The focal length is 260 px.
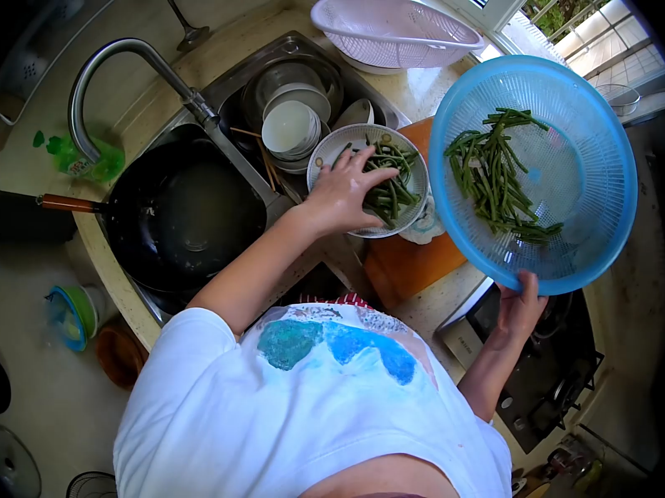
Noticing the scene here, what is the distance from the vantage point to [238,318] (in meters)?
0.289

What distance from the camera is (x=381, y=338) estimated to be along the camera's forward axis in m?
0.284

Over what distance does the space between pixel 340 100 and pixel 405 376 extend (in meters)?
0.585

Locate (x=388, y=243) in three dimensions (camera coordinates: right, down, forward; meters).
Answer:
(0.094, -0.009, 0.423)

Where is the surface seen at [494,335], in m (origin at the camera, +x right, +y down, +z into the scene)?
(0.229, 0.120, 0.293)

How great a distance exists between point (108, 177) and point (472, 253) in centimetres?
78.4

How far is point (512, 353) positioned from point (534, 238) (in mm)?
181

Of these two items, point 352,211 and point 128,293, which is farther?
point 128,293

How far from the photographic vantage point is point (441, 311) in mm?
470

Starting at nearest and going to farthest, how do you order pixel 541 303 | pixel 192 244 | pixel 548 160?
pixel 541 303 → pixel 548 160 → pixel 192 244

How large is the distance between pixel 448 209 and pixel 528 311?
6.98 inches

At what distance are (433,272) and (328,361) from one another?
0.962 ft

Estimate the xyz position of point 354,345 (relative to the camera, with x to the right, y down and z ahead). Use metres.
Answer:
(0.024, 0.105, 0.263)

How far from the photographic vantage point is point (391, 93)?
1.547ft

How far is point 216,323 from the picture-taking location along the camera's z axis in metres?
0.255

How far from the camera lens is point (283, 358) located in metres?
0.221

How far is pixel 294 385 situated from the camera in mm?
181

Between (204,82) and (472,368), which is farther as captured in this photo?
(204,82)

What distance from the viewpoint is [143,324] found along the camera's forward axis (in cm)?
44.3

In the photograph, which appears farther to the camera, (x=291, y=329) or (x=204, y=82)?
(x=204, y=82)

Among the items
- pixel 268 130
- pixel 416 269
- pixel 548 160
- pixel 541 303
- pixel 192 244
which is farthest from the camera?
pixel 192 244

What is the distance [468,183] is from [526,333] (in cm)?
23.4

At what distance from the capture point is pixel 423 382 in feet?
0.739
